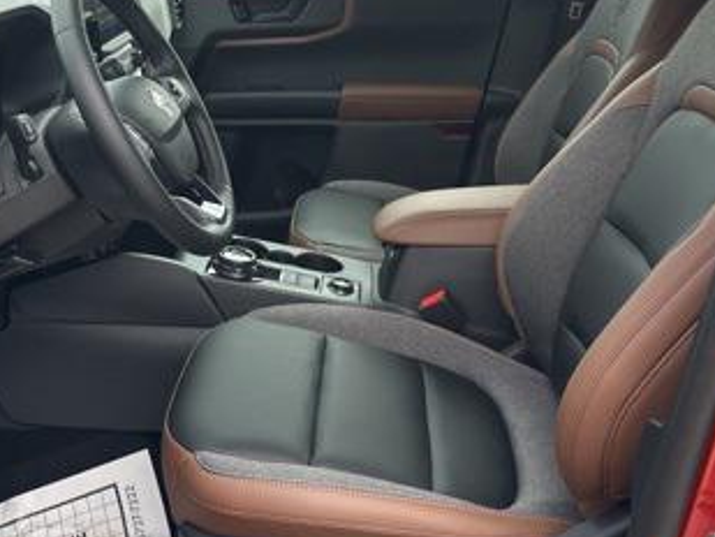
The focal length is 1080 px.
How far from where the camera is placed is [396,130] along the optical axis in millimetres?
2869

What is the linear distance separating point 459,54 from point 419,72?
12 cm

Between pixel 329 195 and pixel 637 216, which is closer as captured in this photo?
pixel 637 216

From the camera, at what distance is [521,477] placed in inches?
54.7

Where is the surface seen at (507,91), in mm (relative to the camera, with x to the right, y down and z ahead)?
(394, -467, 2859)

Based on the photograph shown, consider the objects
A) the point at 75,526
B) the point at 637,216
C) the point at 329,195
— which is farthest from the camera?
the point at 329,195

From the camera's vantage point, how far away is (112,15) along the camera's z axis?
5.90 ft

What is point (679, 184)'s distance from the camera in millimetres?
1405

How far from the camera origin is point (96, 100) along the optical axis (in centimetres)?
144

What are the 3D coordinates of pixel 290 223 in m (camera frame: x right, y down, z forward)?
(-0.16, -0.11, 2.65)

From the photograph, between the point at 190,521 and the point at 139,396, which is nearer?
the point at 190,521

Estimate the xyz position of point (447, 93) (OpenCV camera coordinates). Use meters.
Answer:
(0.24, -0.46, 2.84)

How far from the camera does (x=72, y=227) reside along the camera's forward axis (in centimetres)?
175

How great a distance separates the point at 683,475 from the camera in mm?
975

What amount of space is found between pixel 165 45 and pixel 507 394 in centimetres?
82

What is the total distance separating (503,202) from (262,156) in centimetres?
108

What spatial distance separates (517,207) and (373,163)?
1139 millimetres

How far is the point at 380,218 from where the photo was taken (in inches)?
79.1

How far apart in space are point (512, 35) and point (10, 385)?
159 cm

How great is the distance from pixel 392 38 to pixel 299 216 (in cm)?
70

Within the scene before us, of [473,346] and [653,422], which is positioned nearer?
[653,422]

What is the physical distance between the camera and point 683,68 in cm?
153

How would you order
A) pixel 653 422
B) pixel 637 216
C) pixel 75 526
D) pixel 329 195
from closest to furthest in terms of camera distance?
pixel 653 422 < pixel 637 216 < pixel 75 526 < pixel 329 195
